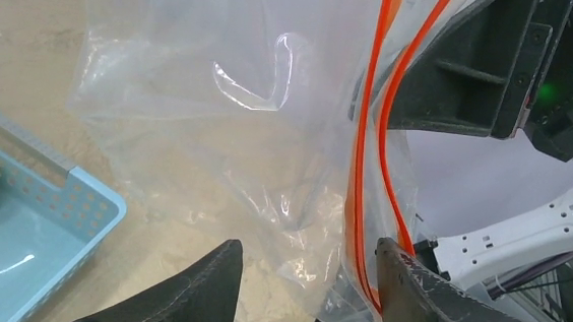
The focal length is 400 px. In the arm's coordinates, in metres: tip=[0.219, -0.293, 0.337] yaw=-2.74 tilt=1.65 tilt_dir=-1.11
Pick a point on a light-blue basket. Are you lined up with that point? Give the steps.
Light-blue basket: pixel (53, 227)
Where the gripper would land, going straight down: below the image
Error right in the image ≈ -0.123 m
Error up in the image ≈ 0.173 m
Image right, in the arm's axes = (cos(yaw), sin(yaw)) = (cos(-2.74), sin(-2.74)) = (-0.920, -0.391)
Image up, in the arm's axes = (-sin(yaw), cos(yaw)) = (0.391, -0.920)
Move = error right * image right + error up * image up = -0.123 * (-0.920, -0.391) + 0.173 * (0.391, -0.920) = (0.181, -0.111) m
New position = tip + move = (0.219, -0.293) + (0.181, -0.111) = (0.400, -0.404) m
Length of the move = sqrt(0.181^2 + (-0.111)^2) = 0.212 m
Lined up (within 0.02 m)? 0.212 >= 0.02, so no
